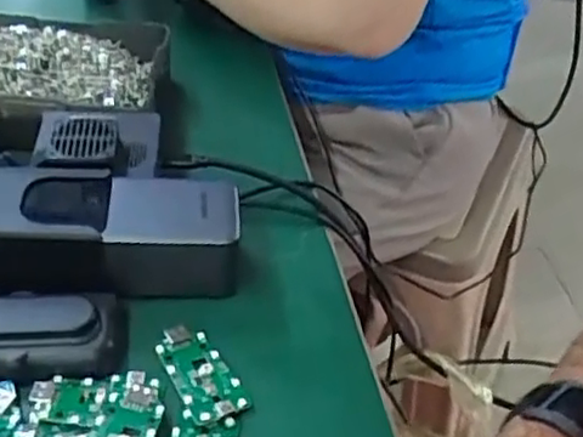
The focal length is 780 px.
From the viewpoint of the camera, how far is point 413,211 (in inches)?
30.73

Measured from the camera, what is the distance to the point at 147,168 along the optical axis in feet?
1.559

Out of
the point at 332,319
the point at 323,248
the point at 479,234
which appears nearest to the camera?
the point at 332,319

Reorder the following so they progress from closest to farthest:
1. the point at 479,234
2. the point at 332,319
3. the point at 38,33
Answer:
the point at 332,319 → the point at 38,33 → the point at 479,234

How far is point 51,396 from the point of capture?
39.3cm

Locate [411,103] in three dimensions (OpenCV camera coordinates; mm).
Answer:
(113, -109, 743)

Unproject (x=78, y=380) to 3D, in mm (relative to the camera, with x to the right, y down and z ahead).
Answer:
(-112, 86, 407)

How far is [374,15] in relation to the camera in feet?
1.905

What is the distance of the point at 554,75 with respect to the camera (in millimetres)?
2199

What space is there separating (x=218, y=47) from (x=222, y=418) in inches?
14.57

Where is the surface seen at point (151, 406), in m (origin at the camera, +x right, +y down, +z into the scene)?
(-0.071, 0.095, 0.392)

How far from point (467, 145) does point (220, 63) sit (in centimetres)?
26.6

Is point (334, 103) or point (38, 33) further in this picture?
point (334, 103)

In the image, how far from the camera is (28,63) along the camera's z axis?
57.7cm

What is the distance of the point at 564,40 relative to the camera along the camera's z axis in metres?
2.271

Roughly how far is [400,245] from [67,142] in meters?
0.417

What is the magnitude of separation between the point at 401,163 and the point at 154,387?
420mm

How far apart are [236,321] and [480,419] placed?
19.7 cm

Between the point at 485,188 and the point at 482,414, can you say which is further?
the point at 485,188

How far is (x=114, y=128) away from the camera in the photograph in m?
0.488

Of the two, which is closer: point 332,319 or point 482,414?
point 332,319

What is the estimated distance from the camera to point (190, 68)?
64.1 centimetres

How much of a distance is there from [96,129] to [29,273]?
10.4 cm
